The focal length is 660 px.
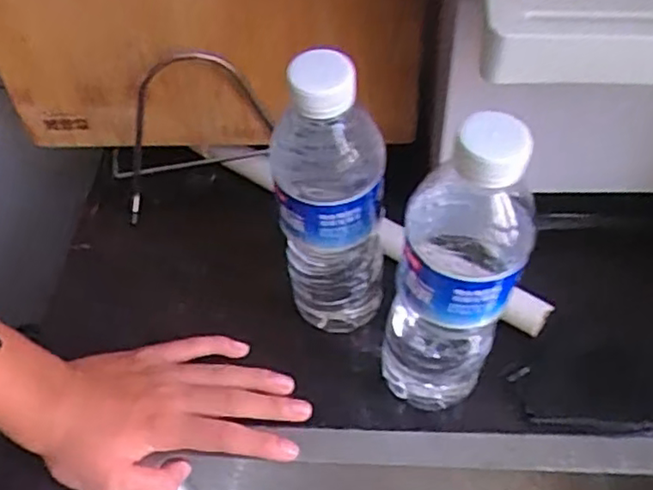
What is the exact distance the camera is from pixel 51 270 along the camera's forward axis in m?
0.759

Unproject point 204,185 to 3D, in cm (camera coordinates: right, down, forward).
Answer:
(-10.4, -5.1, 56.4)

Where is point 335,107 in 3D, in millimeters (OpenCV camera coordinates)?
(4, -65, 315)

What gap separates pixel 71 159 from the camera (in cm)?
66.3

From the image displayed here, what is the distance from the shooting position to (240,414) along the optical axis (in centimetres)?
43.9

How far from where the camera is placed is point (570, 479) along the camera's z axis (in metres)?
0.428

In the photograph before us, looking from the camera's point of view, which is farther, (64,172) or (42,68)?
(64,172)

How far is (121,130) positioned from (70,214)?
22.0 cm

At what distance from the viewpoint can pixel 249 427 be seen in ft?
1.427

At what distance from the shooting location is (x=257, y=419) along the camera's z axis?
440 mm

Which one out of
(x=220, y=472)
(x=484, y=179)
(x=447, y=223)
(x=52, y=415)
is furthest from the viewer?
(x=220, y=472)

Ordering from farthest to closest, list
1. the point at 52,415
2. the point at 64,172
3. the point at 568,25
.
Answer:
the point at 64,172, the point at 52,415, the point at 568,25

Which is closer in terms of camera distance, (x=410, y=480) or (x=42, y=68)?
(x=410, y=480)

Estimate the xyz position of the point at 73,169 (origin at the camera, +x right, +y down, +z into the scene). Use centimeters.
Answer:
(-25.8, -7.7, 67.2)

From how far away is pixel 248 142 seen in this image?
0.547 m

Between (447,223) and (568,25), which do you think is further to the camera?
(447,223)

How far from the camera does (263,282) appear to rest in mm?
612

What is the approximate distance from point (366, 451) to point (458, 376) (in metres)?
0.078

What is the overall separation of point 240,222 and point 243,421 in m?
0.200

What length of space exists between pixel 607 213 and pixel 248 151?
0.965 ft

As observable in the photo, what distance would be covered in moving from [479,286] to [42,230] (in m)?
0.564

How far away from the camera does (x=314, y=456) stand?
434 millimetres

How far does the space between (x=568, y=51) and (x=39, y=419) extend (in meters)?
0.368
